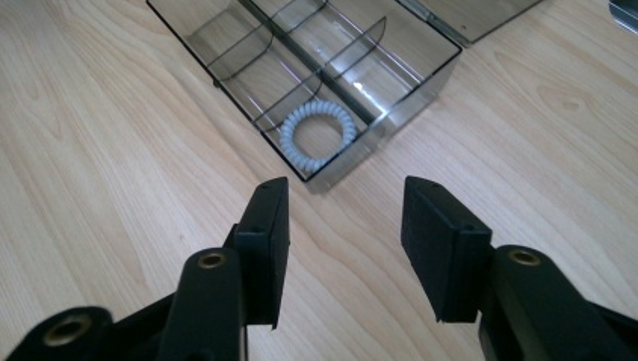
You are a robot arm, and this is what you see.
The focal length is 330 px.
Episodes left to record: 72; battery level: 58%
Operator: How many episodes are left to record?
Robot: 72 episodes
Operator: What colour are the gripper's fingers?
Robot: Black
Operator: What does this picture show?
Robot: A black two-fingered gripper is over a wood-grain surface, facing an open, clear divided box with a pale coiled ring inside.
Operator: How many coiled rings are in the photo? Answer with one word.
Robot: One
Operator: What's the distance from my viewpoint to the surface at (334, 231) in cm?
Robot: 21.5 centimetres or so.
